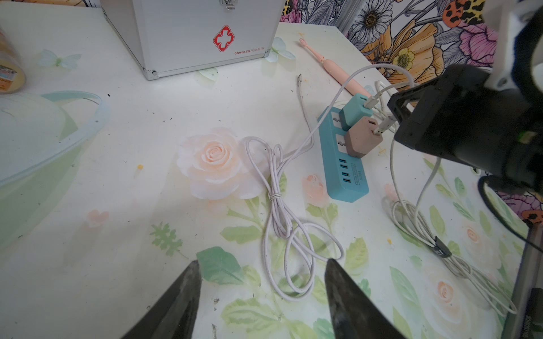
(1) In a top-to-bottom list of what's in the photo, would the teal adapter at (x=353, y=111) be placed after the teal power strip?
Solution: No
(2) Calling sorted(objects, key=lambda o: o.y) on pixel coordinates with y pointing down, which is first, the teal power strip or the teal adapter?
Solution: The teal adapter
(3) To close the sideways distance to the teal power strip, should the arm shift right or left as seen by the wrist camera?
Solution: Right
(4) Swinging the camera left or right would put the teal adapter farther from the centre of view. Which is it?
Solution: Left
